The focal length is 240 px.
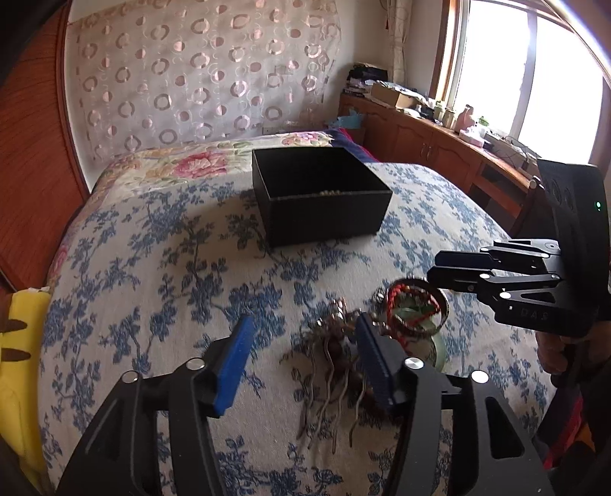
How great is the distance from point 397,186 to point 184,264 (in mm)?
336

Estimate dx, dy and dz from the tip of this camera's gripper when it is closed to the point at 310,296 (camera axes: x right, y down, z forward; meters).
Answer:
(0.005, -0.004, 0.067)

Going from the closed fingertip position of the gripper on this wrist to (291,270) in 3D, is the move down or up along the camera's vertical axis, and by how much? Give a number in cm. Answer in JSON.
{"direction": "up", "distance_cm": 2.5}

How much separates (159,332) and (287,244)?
146mm

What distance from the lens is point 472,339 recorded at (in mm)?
173

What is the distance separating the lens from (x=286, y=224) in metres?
0.214

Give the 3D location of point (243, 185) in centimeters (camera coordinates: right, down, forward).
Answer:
(-8.7, -10.6, 31.5)

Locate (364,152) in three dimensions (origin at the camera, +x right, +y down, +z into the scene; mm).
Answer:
(330, -600, 1191)

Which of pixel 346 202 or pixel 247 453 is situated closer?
pixel 247 453

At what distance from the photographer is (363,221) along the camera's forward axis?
24.1 cm

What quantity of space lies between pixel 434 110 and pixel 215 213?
6.320ft

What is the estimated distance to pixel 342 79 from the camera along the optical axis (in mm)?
1730

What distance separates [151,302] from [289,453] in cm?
16.5

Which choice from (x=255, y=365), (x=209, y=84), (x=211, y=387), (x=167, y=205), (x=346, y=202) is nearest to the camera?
(x=211, y=387)

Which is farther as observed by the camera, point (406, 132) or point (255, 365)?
point (406, 132)

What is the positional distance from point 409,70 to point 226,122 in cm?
170.9

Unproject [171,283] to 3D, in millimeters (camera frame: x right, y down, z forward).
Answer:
(-123, 22, 191)

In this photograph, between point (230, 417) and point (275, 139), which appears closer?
point (230, 417)

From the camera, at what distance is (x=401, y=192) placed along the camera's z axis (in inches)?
13.64

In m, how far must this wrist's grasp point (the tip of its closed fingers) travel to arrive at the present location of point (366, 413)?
0.082

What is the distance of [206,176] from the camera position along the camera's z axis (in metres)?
0.906

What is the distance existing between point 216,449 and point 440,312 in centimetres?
19.8

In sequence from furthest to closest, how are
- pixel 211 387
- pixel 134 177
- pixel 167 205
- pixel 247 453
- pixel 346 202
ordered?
pixel 134 177, pixel 167 205, pixel 346 202, pixel 247 453, pixel 211 387

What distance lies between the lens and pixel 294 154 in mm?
288

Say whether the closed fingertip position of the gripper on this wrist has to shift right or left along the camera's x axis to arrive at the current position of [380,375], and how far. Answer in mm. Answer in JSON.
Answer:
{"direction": "right", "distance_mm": 27}

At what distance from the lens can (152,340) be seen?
15.1cm

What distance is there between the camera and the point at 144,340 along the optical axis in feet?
0.487
